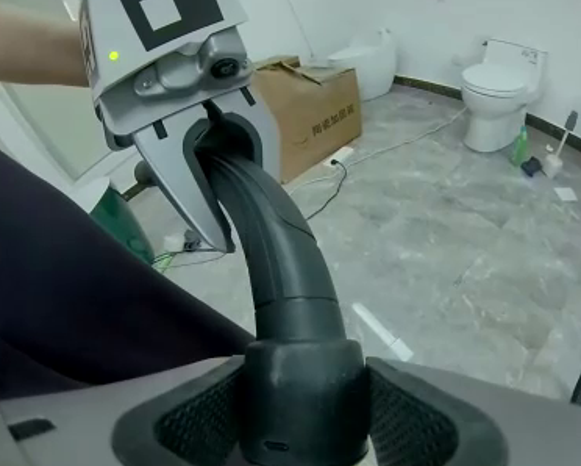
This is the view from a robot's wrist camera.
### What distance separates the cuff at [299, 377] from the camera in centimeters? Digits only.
8.2

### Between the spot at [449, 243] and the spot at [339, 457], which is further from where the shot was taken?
spot at [449, 243]

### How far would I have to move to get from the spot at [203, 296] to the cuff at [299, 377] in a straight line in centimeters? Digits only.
110.5

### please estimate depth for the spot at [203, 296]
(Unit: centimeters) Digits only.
107.6

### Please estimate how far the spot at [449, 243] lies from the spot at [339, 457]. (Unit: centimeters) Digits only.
104.4

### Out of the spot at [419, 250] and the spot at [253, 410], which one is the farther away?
spot at [419, 250]

